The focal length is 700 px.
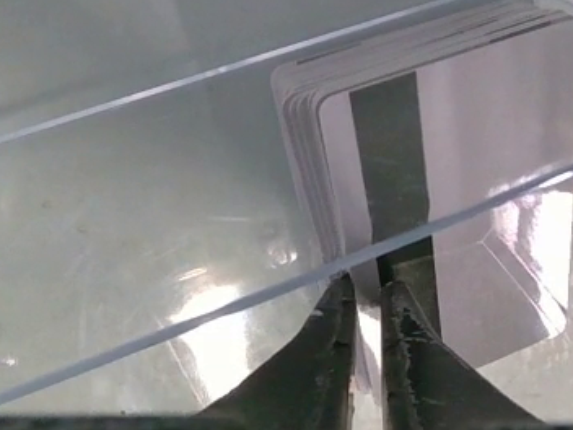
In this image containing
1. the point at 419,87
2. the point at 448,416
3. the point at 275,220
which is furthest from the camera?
the point at 275,220

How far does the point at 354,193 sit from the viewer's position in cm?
13.2

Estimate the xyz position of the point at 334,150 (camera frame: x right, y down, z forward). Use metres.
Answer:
(0.009, -0.012, 0.127)

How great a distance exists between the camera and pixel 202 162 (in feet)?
0.47

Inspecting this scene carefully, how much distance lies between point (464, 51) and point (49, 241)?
8.8cm

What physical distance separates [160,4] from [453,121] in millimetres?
56

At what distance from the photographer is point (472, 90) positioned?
5.01 inches

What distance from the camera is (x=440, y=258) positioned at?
0.15 metres

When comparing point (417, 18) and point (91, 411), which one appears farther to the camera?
point (91, 411)

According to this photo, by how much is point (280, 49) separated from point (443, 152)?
0.04m

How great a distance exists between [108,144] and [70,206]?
0.049ft

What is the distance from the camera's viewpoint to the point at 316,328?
115 millimetres

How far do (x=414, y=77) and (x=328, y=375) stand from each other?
5.7 centimetres

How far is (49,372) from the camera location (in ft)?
0.52

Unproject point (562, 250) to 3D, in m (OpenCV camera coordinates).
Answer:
(0.078, 0.010, 0.189)

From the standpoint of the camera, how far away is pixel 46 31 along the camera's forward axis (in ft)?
0.40

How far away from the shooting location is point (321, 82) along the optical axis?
126mm

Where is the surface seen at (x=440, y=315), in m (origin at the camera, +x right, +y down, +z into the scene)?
(0.035, 0.023, 0.157)

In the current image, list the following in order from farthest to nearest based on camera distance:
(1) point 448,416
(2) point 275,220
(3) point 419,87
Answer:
(2) point 275,220 → (3) point 419,87 → (1) point 448,416

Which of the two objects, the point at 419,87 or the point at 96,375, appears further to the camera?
the point at 96,375

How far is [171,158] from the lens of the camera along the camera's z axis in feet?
0.46

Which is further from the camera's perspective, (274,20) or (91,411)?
(91,411)
